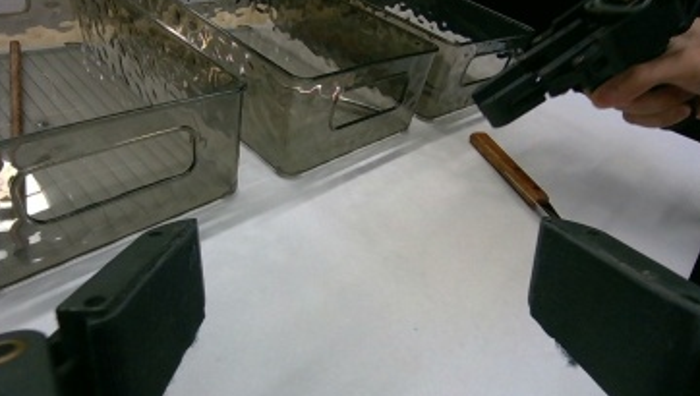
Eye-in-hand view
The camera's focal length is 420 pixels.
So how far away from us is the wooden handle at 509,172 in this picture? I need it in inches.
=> That's 13.8 inches.
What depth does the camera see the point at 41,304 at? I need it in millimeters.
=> Estimated at 187 millimeters.
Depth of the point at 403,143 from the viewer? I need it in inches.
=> Approximately 14.6 inches.
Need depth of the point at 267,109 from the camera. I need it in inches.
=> Roughly 11.0 inches.
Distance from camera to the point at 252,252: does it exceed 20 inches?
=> No.
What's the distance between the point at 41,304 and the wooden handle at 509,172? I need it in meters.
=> About 0.327 meters, straight-line.
